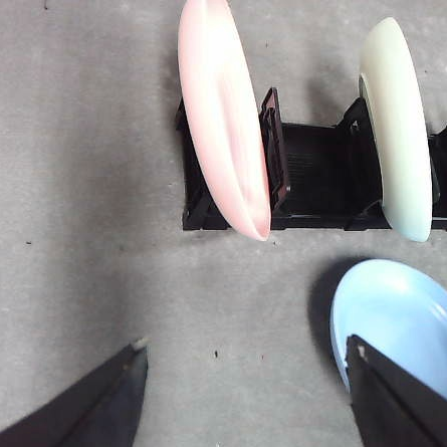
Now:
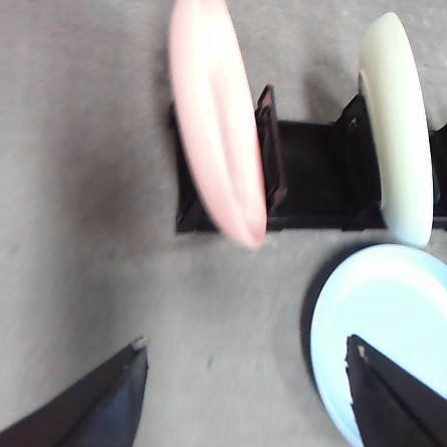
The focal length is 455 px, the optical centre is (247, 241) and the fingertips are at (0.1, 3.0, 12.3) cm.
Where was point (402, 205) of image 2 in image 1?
[402, 205]
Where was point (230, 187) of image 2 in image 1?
[236, 185]
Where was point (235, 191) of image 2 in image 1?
[241, 189]
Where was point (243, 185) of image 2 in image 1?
[249, 183]
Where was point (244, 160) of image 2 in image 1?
[250, 160]
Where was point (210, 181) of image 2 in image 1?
[217, 179]
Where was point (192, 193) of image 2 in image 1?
[198, 191]
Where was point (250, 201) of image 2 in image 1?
[255, 199]
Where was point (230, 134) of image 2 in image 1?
[236, 132]
